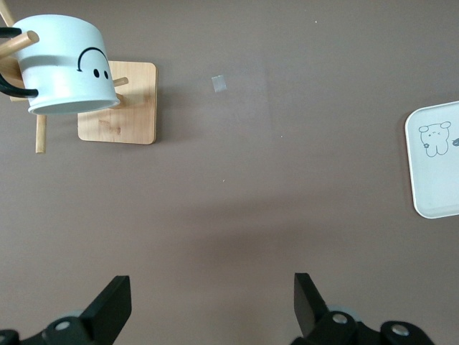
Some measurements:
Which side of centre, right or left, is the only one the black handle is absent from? right
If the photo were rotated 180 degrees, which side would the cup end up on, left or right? right
